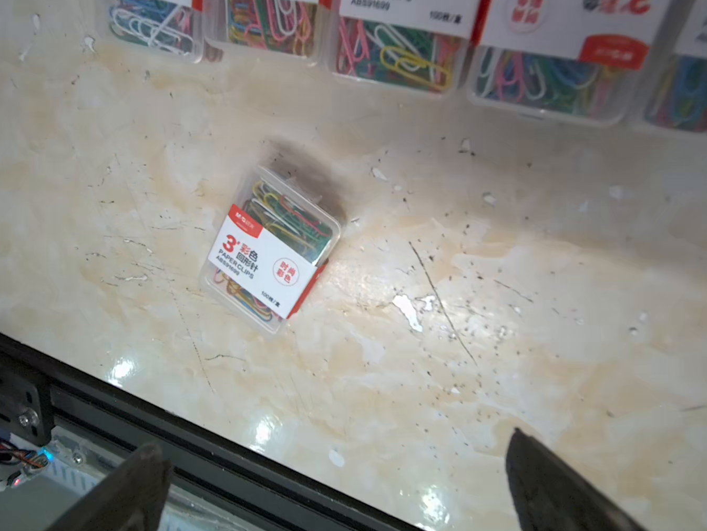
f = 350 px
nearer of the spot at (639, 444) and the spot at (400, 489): spot at (639, 444)
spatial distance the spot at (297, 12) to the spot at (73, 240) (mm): 205
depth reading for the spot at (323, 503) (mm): 241
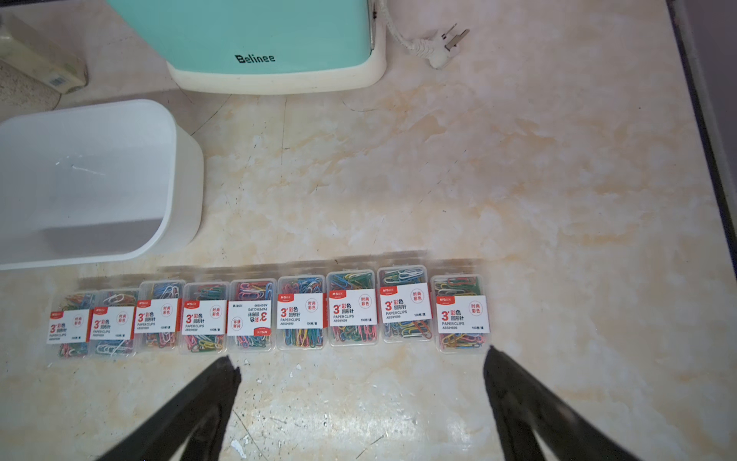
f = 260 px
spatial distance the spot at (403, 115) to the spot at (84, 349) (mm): 446
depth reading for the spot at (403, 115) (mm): 323
